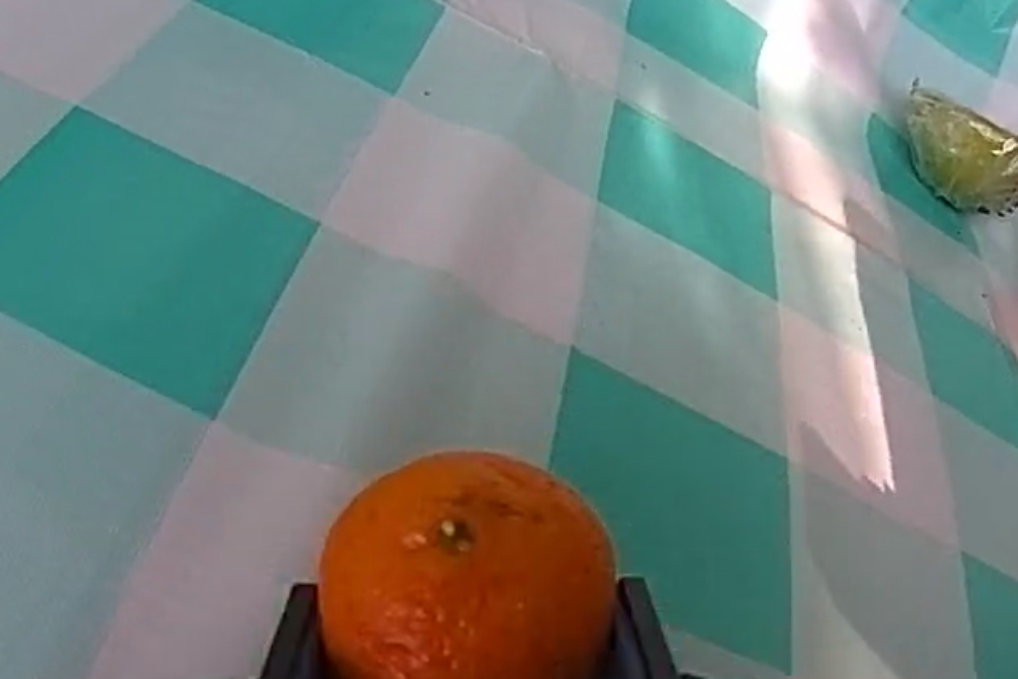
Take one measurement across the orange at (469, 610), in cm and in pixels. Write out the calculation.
Physical size ≈ 3.2 cm
Opposite edges: (318, 610), (612, 610)
Size in the image = 612 − 318 = 294 px
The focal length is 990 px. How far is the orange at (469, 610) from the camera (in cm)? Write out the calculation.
Distance from the camera = focal length × physical size ÷ size in the image = 990 × 3.2 ÷ 294 = 10.8 cm
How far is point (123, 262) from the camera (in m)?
0.161
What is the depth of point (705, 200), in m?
0.268
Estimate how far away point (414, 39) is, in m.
0.252
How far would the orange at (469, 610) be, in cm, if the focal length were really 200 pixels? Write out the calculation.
Distance from the camera = focal length × physical size ÷ size in the image = 200 × 3.2 ÷ 294 = 2.2 cm
